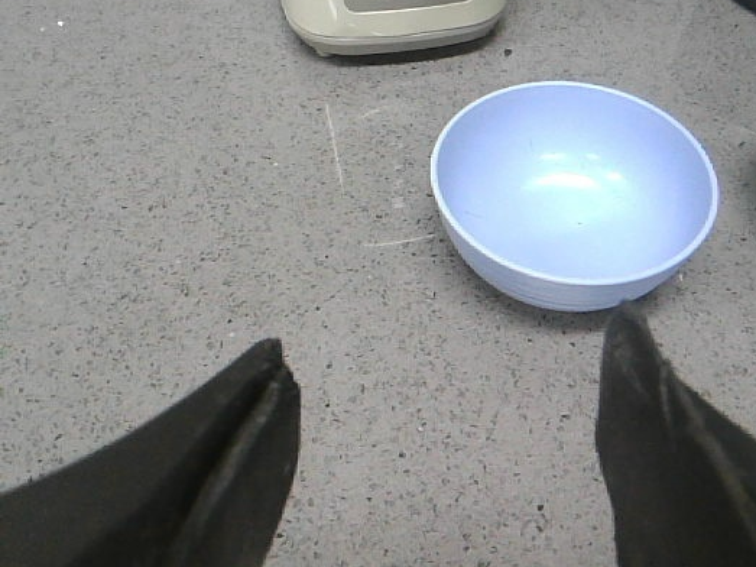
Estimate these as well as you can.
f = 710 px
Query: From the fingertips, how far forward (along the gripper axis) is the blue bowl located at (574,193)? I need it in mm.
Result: About 274 mm along the axis.
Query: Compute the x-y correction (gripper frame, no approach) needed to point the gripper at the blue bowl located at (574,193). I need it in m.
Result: To center the blue bowl located at (574,193) on the tool axis, the gripper moves 0.065 m to the right and 0.041 m down.
